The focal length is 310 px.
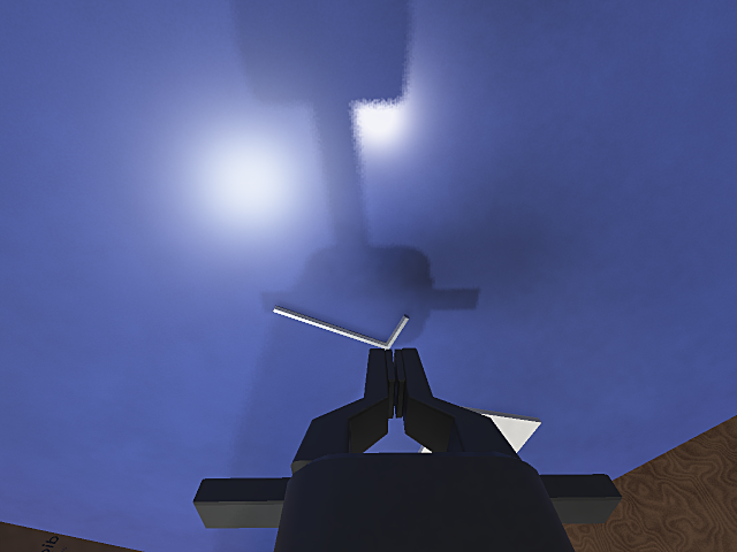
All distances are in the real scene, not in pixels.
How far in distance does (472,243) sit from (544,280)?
44mm

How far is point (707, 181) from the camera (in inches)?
5.20

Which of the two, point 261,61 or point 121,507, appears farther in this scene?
point 121,507

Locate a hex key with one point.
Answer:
(344,330)

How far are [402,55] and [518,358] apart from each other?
6.31 inches

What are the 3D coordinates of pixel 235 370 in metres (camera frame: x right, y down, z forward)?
(-0.075, 0.054, 0.178)

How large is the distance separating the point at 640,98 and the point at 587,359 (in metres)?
0.134

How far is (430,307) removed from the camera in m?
0.160

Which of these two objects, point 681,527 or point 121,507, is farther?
point 681,527

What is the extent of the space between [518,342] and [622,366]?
0.070m

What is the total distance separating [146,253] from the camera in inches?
5.54

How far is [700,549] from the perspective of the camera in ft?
1.148

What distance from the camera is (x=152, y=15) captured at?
0.100 meters

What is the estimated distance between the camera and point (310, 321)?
15.8cm

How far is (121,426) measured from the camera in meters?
0.199

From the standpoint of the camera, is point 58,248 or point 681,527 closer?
point 58,248

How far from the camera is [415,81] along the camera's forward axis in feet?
0.364

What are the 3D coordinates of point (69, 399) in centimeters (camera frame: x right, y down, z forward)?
(-17.6, 7.3, 18.6)
